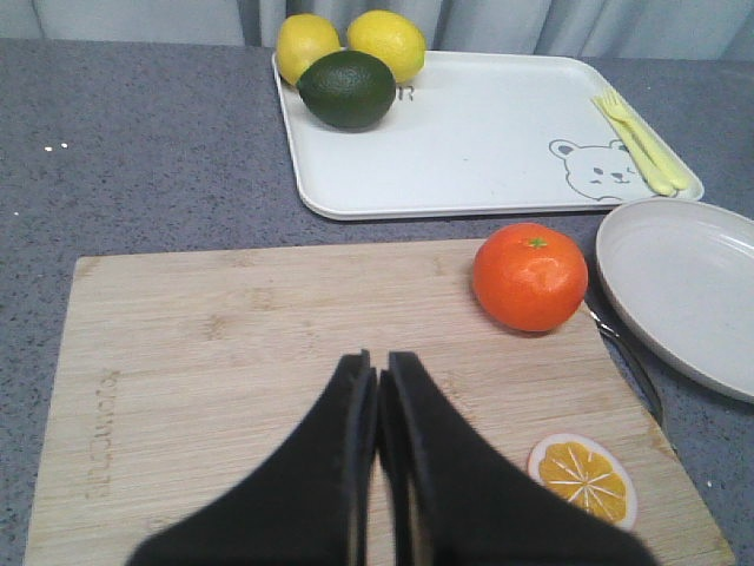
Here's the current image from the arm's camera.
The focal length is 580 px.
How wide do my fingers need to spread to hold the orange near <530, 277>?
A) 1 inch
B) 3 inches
B
